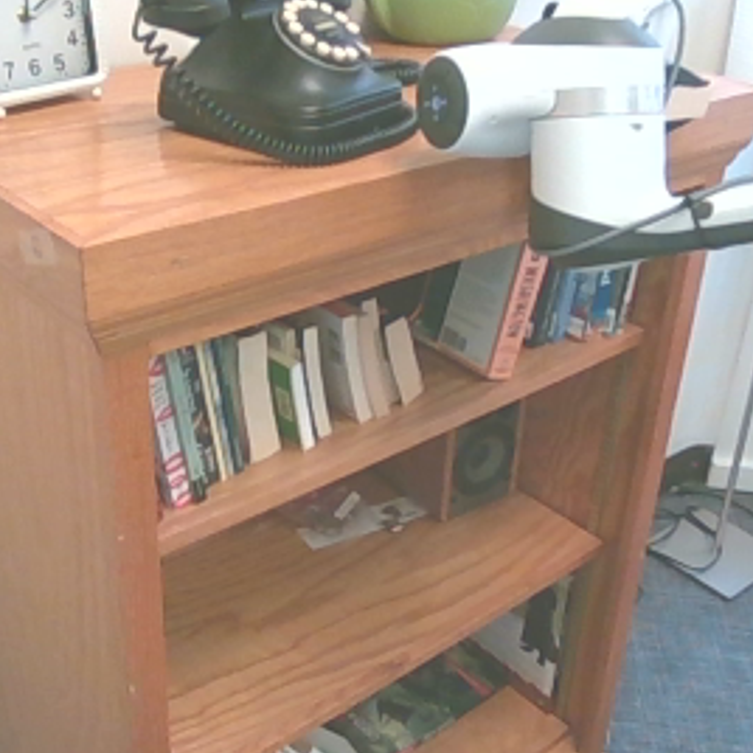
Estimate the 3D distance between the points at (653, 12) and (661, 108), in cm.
17.1
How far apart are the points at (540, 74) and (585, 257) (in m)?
0.133
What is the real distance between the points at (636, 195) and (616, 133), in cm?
4.6
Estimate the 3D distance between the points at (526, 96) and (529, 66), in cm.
2.2
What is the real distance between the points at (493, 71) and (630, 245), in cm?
15.9
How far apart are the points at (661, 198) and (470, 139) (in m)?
0.144
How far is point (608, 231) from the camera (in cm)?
79.4
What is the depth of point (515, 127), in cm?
84.0
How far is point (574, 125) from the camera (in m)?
0.787
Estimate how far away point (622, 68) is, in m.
0.772
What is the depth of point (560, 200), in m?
0.805
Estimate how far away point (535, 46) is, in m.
0.805
